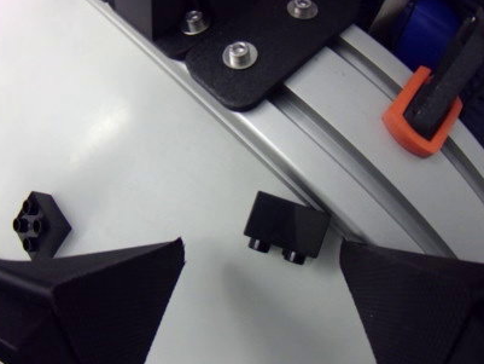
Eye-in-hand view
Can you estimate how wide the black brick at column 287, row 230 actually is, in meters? 0.019 meters
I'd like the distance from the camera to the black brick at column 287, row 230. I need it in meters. 0.110 meters
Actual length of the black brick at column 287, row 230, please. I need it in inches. 1.3 inches
